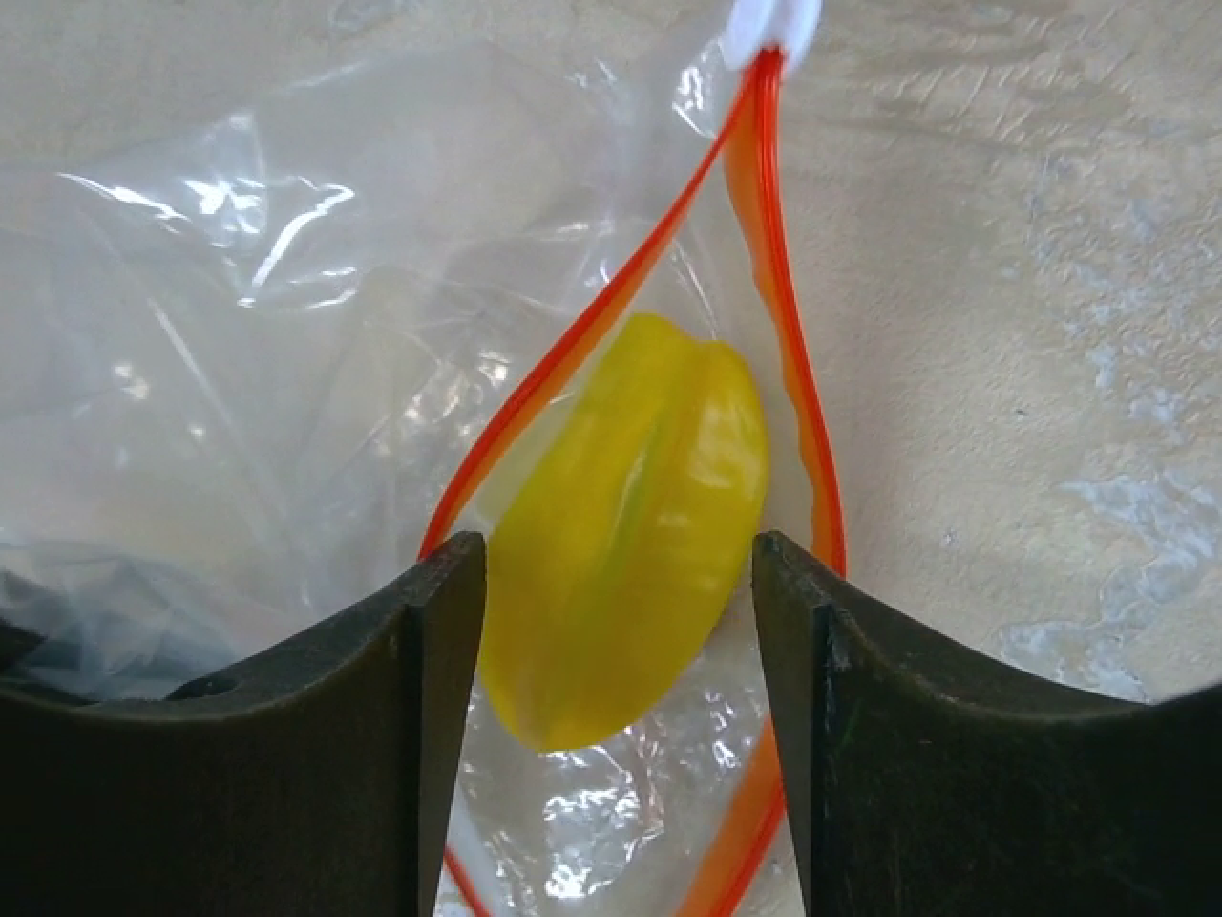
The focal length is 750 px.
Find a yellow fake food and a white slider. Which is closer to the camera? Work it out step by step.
Yellow fake food: at (621, 543), depth ≈ 14.5 cm
White slider: at (753, 37), depth ≈ 17.4 cm
Depths: 14.5 < 17.4
Closer to the camera: yellow fake food
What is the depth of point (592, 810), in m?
0.20
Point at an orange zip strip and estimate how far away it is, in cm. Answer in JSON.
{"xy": [736, 854], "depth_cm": 18.9}
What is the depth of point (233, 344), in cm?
21.8
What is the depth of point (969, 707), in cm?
6.5
